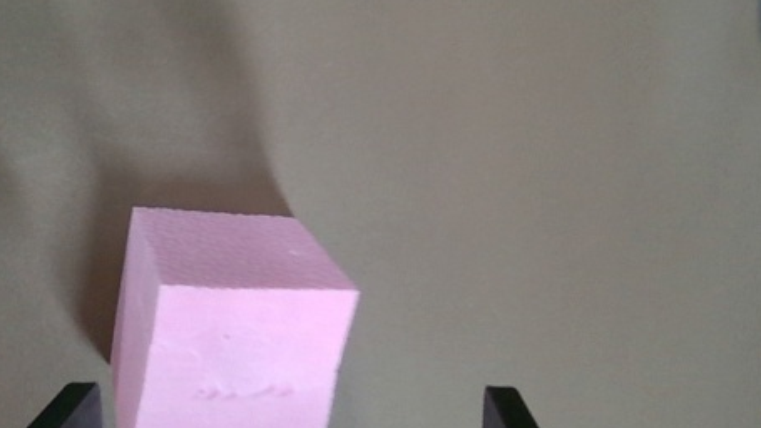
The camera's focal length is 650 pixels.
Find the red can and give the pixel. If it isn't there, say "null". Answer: null
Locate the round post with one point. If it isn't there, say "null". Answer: null
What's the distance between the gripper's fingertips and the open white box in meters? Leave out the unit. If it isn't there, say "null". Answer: null
